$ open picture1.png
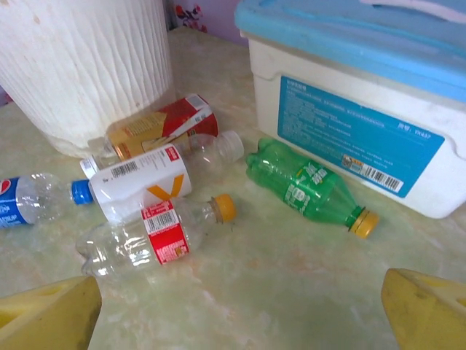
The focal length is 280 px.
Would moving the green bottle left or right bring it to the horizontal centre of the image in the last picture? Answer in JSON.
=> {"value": "left"}
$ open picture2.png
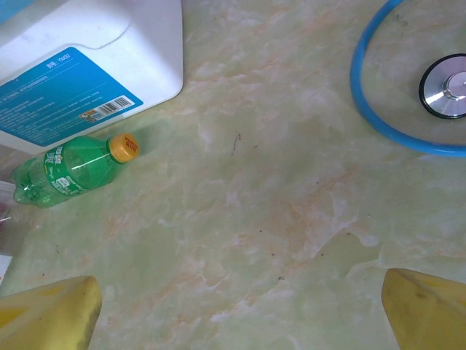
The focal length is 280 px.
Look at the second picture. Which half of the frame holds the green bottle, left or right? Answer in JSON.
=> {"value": "left"}
